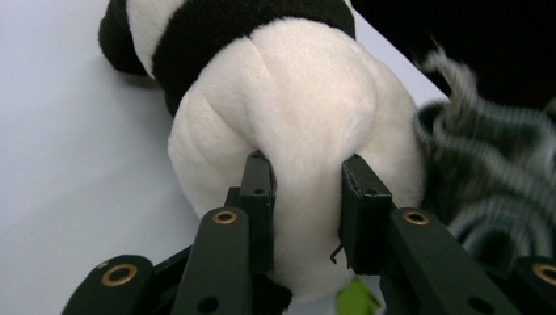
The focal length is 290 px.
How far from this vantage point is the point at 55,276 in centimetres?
13.5

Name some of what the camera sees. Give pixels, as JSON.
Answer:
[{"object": "grey cloth", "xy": [484, 177]}]

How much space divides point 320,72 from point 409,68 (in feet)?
1.442

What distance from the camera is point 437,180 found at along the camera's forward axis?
13.1 centimetres

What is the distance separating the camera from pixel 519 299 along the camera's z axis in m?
0.057

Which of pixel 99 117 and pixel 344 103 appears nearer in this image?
pixel 344 103

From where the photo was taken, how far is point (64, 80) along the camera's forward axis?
187 mm

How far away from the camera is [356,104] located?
9.3 centimetres

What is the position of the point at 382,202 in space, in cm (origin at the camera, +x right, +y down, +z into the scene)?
(2.7, 1.2, 7.4)

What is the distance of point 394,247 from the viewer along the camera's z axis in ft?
0.222

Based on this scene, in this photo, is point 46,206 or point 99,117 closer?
point 46,206

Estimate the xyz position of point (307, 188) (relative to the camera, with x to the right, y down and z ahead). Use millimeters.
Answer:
(9, 10, 91)

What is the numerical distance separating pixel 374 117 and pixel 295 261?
0.057 m

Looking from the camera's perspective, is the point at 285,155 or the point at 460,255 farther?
the point at 285,155

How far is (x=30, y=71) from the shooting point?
180 millimetres

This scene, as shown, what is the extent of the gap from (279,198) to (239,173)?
2.0 centimetres

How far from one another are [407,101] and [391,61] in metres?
0.363

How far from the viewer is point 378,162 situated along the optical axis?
105mm
